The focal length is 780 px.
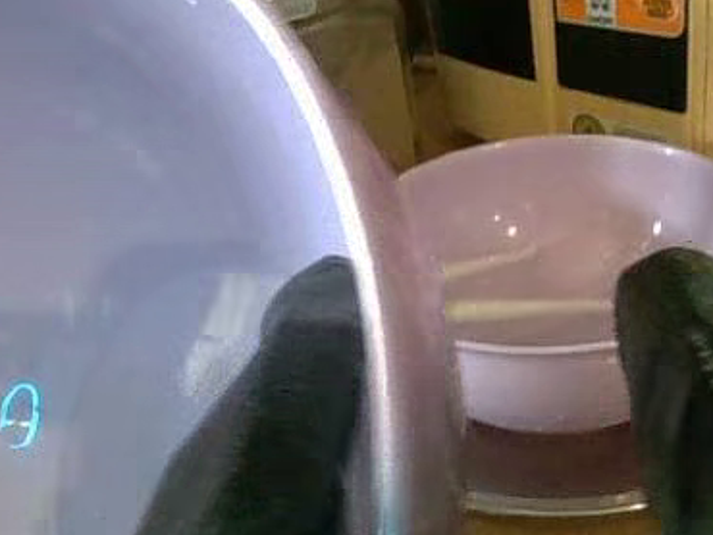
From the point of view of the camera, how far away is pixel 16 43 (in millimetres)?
126

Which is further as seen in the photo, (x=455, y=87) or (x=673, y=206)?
(x=455, y=87)

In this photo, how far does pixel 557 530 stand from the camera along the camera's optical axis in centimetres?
22.9

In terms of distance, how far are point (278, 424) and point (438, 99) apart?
1.335 ft

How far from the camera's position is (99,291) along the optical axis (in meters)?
0.153

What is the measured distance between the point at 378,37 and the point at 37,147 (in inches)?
9.82

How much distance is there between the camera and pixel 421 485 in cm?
6.7

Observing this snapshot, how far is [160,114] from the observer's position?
0.132 m

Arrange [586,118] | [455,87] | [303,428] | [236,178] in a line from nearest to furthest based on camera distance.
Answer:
[303,428] → [236,178] → [586,118] → [455,87]

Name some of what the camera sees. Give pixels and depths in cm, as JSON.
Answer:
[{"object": "smaller lavender bowl", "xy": [580, 262], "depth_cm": 28.7}]

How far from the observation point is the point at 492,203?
1.010 feet

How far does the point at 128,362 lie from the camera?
151mm

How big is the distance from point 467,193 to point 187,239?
184 mm

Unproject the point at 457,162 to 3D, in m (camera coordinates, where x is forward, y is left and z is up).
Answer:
(0.313, -0.041, 0.043)

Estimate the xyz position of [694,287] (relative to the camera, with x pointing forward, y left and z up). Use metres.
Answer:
(0.081, -0.037, -0.002)

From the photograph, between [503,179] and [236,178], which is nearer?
[236,178]

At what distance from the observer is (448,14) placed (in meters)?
0.411

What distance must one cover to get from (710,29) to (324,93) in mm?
257
